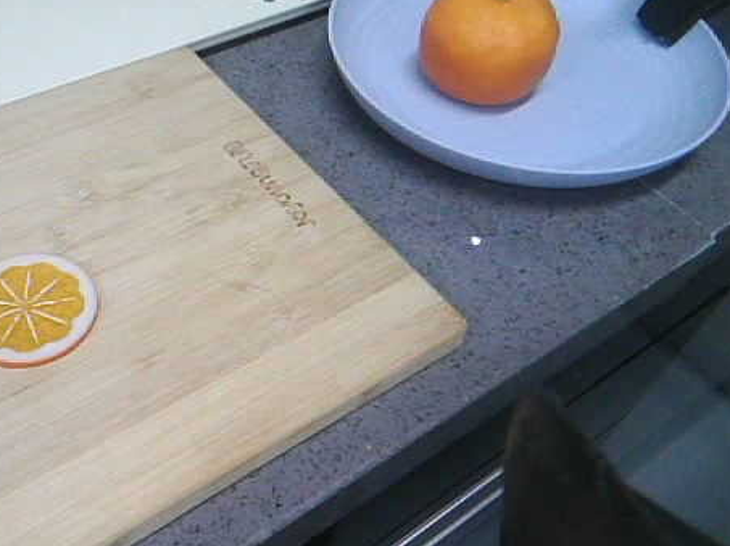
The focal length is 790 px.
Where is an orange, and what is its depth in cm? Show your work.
Location: (490, 29)
Edges: (421, 38), (558, 38)
Size in pixels = 558 - 421 = 137 px
Actual size: about 7.2 cm
Distance from the camera = focal length * actual size / size in pixels = 790 * 7.2 / 137 = 41.5 cm
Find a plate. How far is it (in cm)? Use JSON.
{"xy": [622, 105], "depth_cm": 45.2}
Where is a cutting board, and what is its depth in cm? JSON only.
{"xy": [257, 311], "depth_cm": 34.4}
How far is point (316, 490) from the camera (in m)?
0.306
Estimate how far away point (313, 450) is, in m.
0.316
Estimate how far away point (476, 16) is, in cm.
41.9
